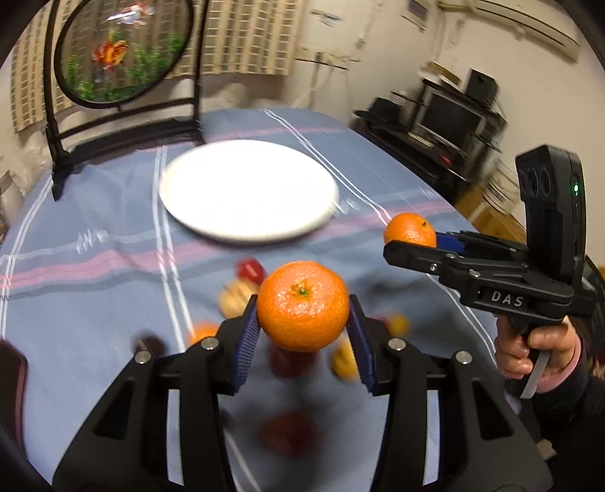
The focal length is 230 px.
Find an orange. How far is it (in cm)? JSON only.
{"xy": [303, 305], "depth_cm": 9.3}
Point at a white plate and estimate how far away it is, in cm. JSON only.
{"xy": [248, 189], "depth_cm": 33.9}
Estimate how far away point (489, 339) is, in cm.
21.2
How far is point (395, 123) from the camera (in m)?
1.140
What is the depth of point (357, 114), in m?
1.201
